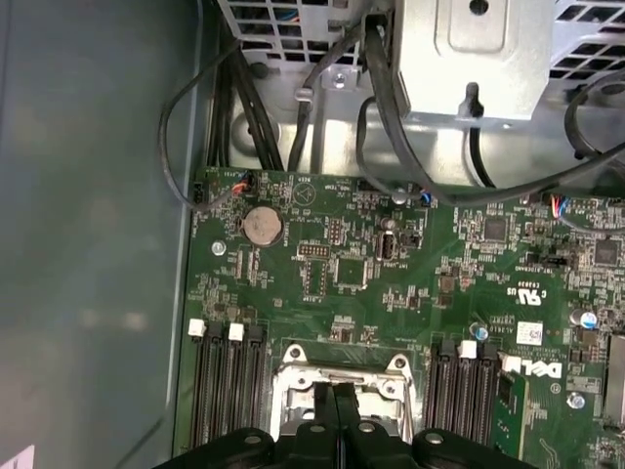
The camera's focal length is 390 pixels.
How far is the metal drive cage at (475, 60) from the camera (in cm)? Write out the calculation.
Real size ≈ 4.9 cm
Opposite edges: (394, 60), (549, 60)
Size in pixels = 549 - 394 = 155 px
Depth = focal length · real size / size in pixels = 390 · 4.9 / 155 = 12.3 cm
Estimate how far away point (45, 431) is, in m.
0.114
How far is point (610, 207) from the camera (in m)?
0.201
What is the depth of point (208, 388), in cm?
20.9
